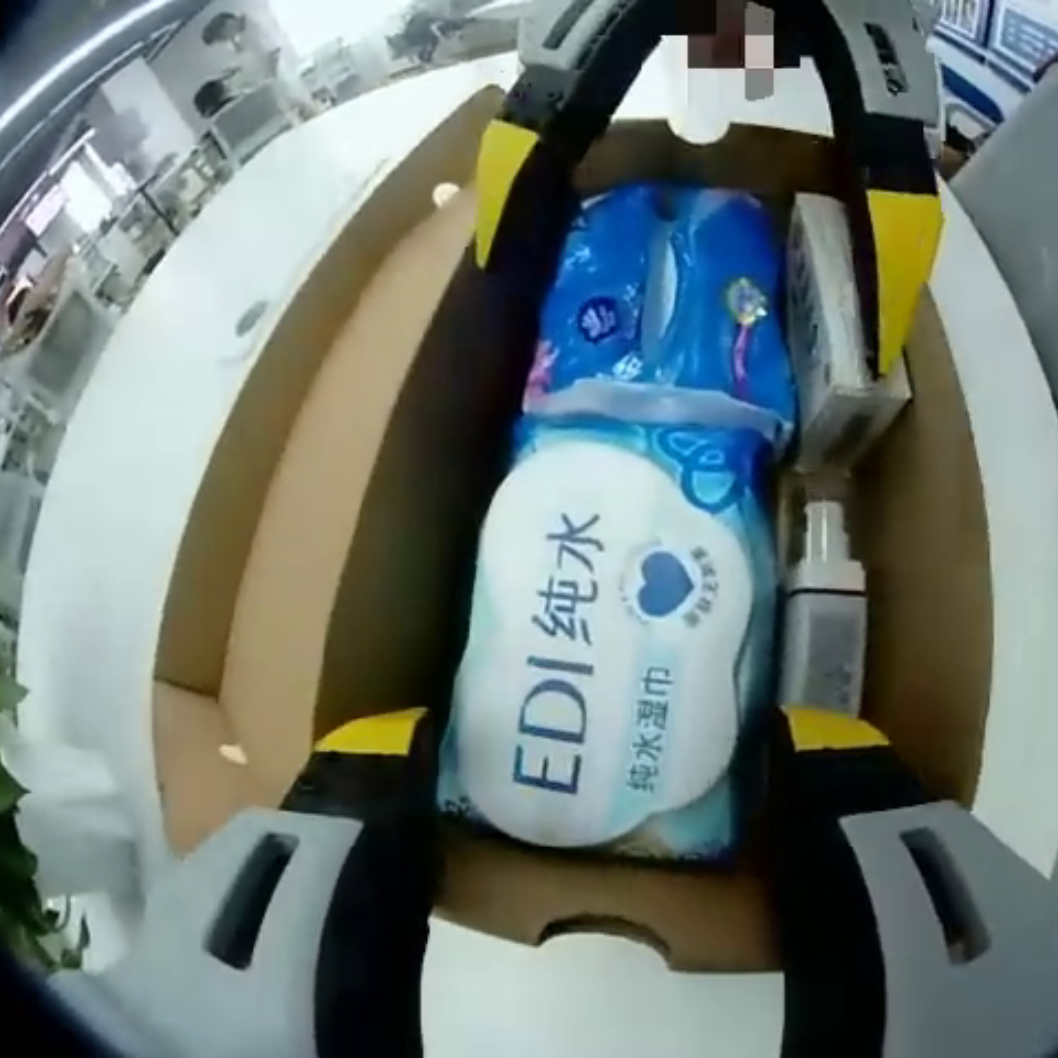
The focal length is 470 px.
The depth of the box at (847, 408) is 0.13 metres.
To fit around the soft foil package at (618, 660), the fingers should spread 0.08 metres.
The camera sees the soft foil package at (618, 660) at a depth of 0.11 metres.
